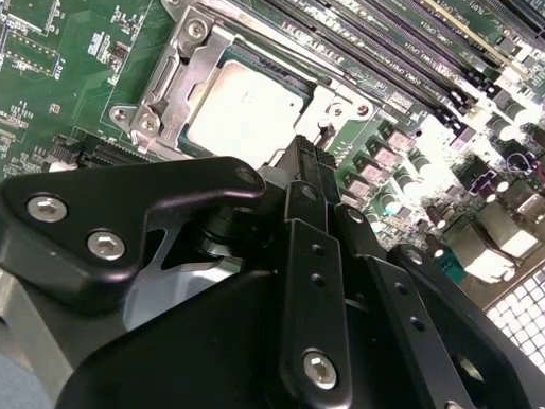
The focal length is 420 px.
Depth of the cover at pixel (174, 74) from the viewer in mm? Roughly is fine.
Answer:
169
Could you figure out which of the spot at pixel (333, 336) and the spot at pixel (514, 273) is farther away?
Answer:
spot at pixel (514, 273)
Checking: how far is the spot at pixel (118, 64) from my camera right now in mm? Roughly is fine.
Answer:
170
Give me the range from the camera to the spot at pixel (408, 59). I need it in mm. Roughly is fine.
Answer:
177
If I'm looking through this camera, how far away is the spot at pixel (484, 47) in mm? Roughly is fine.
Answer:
150
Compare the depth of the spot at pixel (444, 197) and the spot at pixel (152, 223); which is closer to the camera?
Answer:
spot at pixel (152, 223)
